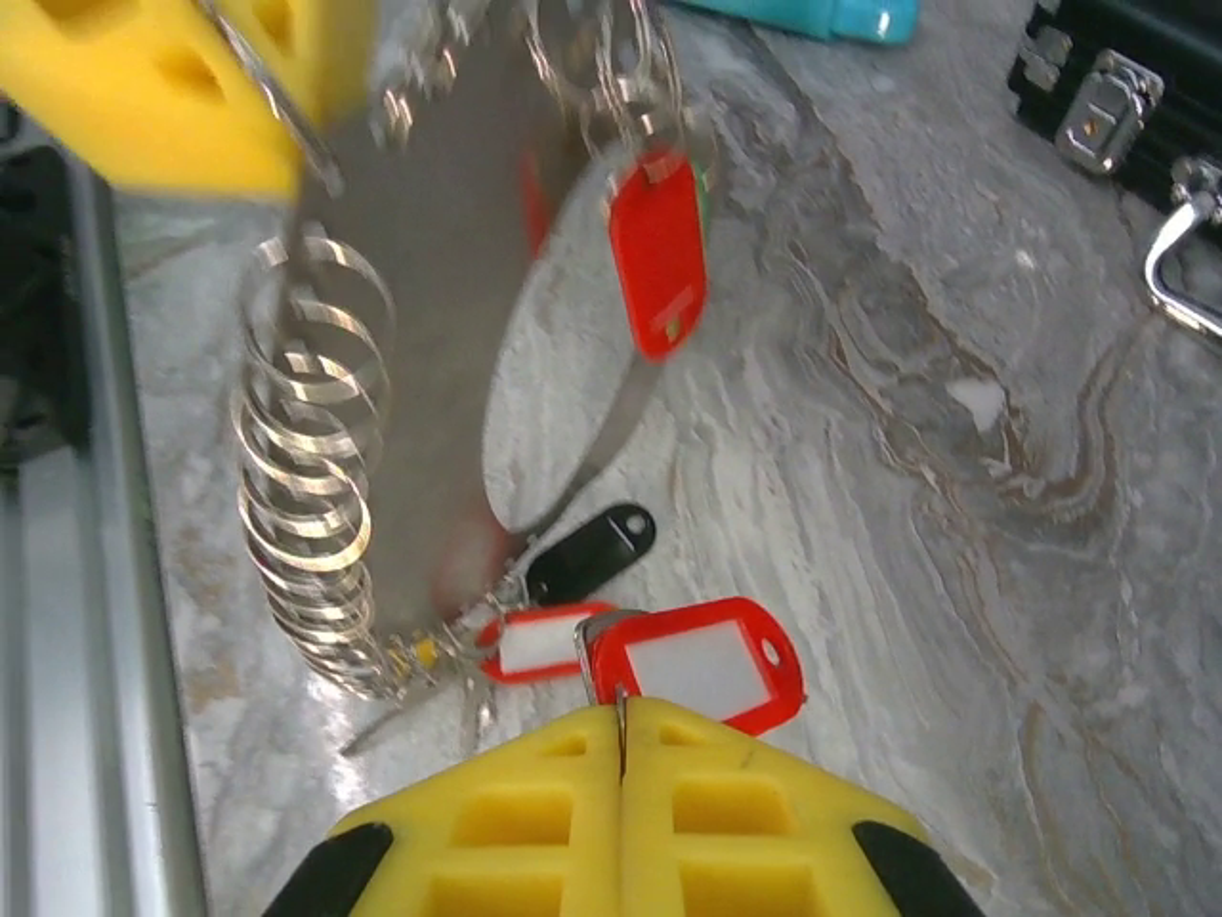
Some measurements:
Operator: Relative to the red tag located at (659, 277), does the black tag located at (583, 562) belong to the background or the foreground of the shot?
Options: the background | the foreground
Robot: the background
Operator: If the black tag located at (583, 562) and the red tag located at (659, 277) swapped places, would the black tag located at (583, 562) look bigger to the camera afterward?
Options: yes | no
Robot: yes
